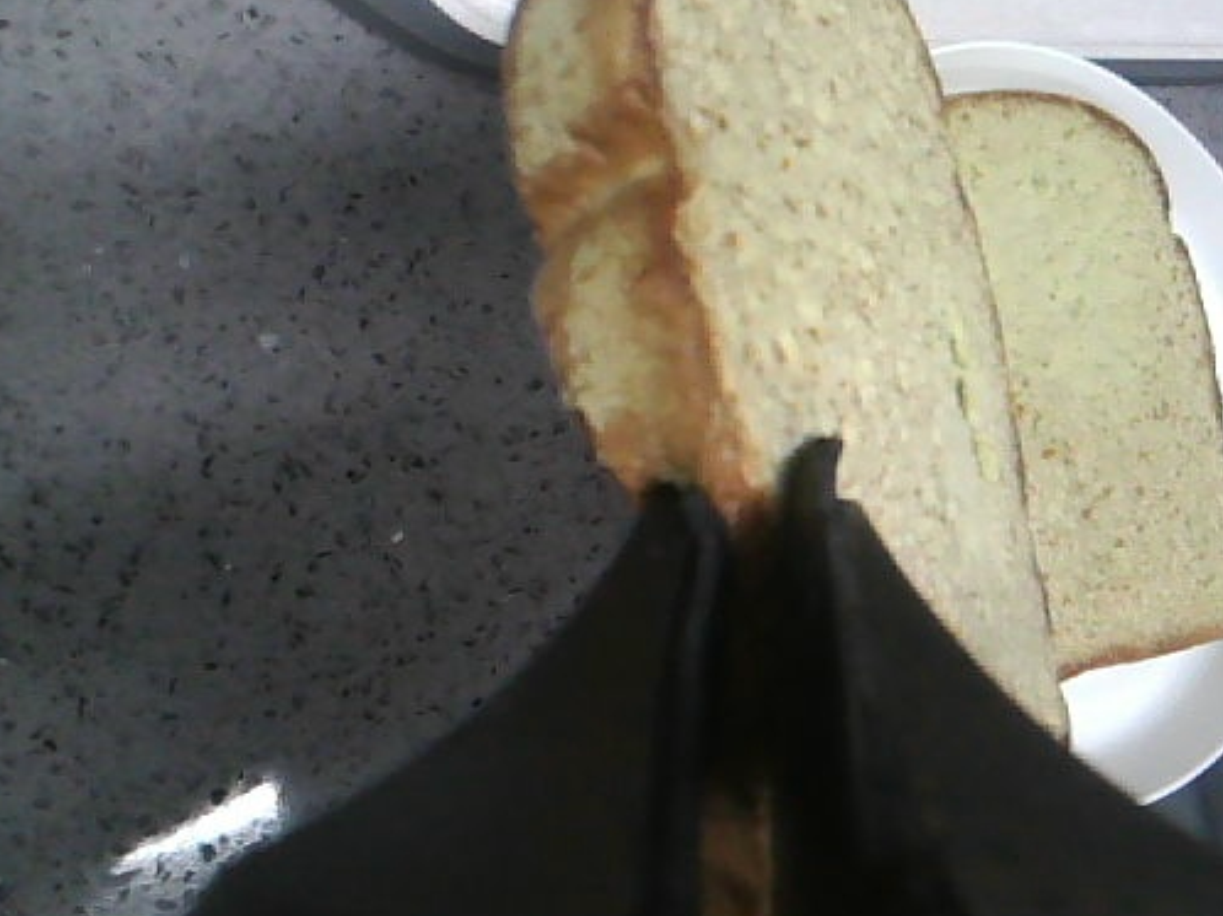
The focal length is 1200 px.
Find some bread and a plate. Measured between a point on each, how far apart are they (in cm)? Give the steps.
Bread: at (1148, 553), depth: about 29.8 cm
Plate: at (1153, 720), depth: about 30.2 cm
Gap across the image: about 4.2 cm
Depth gap = 30.2 - 29.8 = 0.4 cm
Distance = sqrt(gap across the image^2 + depth gap^2) = sqrt(4.2^2 + 0.4^2) = 4.2 cm
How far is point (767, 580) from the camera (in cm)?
11.5
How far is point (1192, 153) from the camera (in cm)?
33.4
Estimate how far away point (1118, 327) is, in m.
0.30
